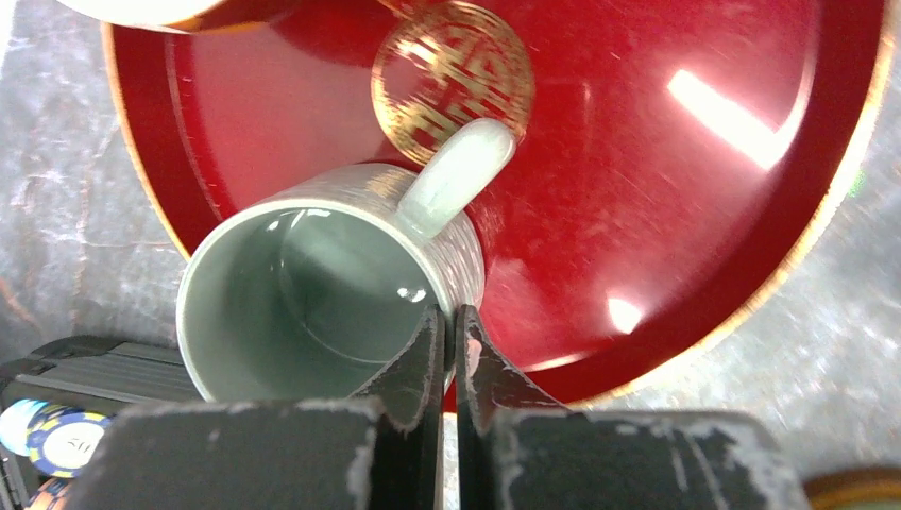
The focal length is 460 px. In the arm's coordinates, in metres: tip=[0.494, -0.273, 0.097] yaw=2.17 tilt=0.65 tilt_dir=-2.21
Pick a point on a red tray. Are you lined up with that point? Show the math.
Red tray: pixel (690, 108)
Where the gripper would land, going straight down: (490, 254)
Error right in the picture: about 0.080 m
Error up in the picture: about 0.066 m
Picture right, in the arm's axes = (cos(yaw), sin(yaw)) = (cos(2.17), sin(2.17)) = (-0.564, 0.826)
Picture up, in the arm's axes = (-sin(yaw), cos(yaw)) = (-0.826, -0.564)
Move = error right * picture right + error up * picture up = 0.080 * (-0.564, 0.826) + 0.066 * (-0.826, -0.564) = (-0.100, 0.029) m
Goal = tip + move = (0.494, -0.273) + (-0.100, 0.029) = (0.394, -0.244) m
Distance to move = sqrt((-0.100)^2 + 0.029^2) = 0.104 m
Lined up (within 0.02 m)? 0.104 >= 0.02, so no
